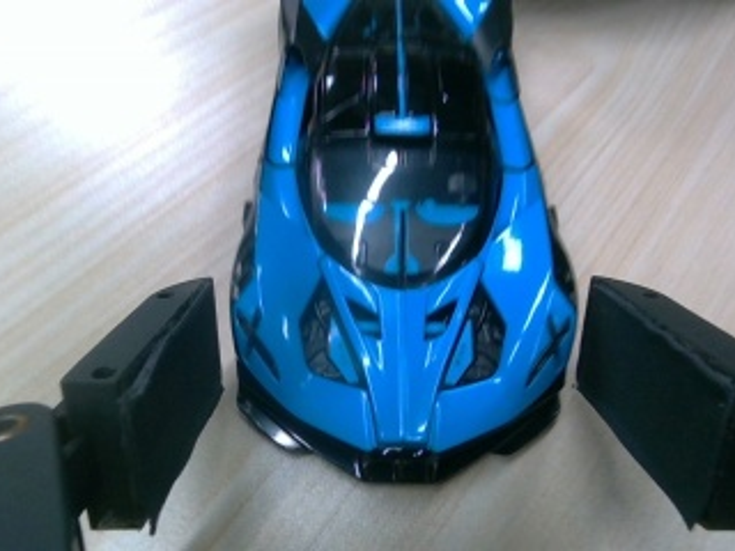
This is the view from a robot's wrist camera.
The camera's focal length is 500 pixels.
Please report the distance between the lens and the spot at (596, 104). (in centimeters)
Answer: 16.3 cm.
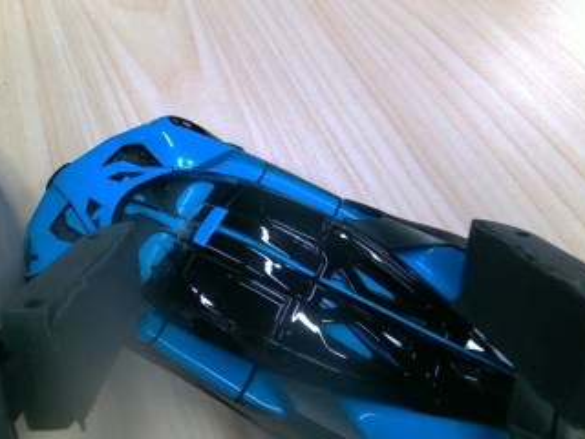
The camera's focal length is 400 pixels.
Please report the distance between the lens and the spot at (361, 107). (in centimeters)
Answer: 16.6 cm.
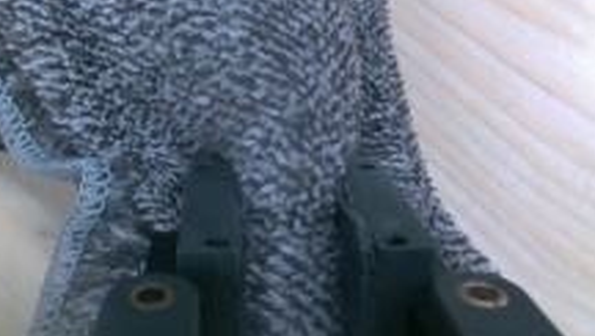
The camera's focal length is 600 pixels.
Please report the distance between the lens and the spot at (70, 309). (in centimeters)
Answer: 8.5 cm.
